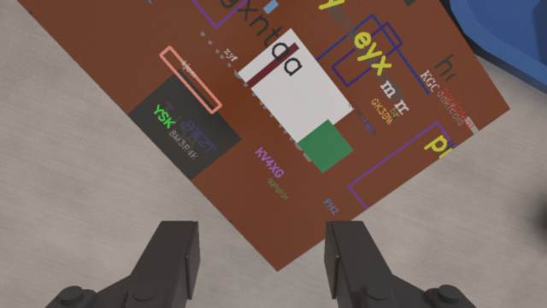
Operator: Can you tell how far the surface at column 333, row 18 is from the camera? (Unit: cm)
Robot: roughly 17.1cm
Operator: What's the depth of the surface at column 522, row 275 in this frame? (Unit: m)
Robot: roughly 0.258m
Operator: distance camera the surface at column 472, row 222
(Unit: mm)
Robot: roughly 247mm
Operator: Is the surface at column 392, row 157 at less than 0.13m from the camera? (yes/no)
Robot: no
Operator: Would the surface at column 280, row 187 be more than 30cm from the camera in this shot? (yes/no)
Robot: no
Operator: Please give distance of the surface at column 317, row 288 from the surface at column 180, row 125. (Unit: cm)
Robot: roughly 13.3cm
